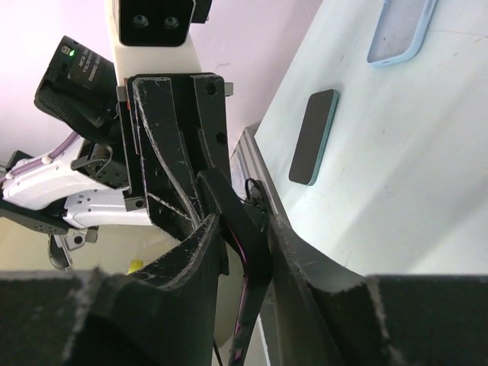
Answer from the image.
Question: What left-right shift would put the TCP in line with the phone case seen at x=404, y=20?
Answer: 18.6 centimeters to the right.

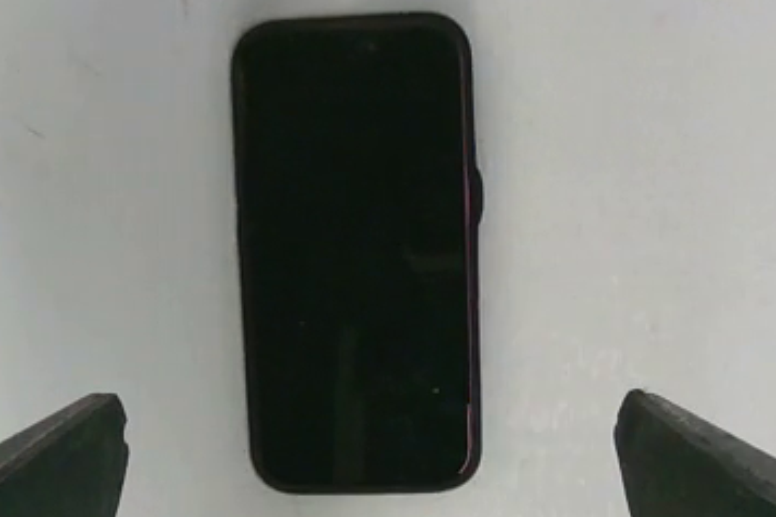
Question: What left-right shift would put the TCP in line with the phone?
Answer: 0.3 centimeters to the left.

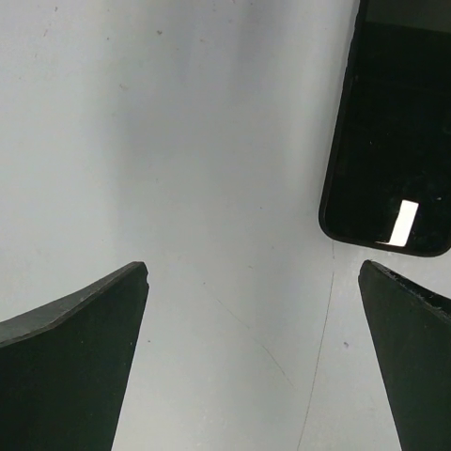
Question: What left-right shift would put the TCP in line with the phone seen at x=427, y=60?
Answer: 8.9 centimeters to the right.

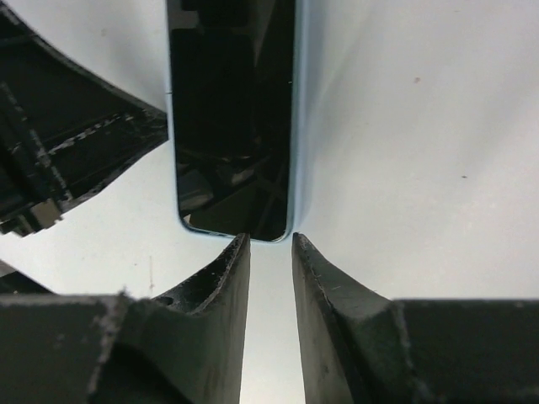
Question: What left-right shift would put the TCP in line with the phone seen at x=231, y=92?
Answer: 2.0 centimeters to the left.

